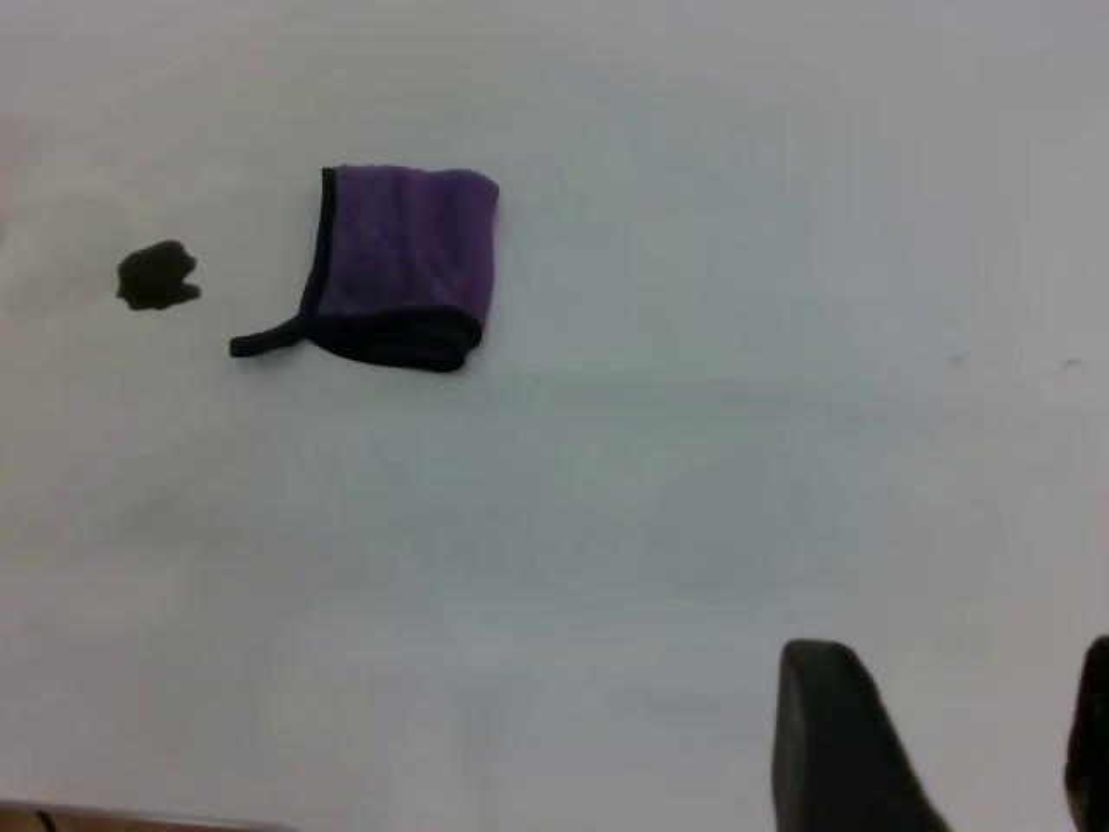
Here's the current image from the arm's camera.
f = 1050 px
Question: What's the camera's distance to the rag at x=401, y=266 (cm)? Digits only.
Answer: 56.0

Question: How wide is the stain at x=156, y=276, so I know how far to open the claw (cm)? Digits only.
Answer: 4.0

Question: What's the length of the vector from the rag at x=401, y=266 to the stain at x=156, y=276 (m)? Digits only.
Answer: 0.141

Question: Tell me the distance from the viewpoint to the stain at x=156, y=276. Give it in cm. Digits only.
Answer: 58.7

